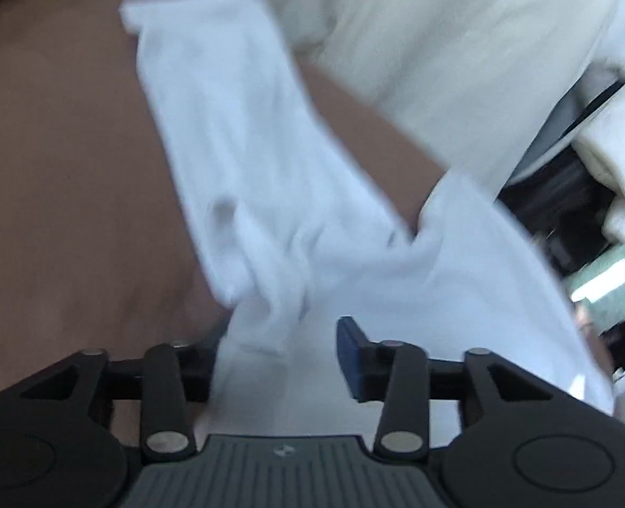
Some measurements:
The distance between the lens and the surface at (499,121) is 0.68m.
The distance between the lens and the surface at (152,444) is 0.06m.
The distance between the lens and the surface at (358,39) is 0.55m.
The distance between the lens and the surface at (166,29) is 0.27m.
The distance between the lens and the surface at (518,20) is 0.56m.
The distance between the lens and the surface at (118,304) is 0.16m.
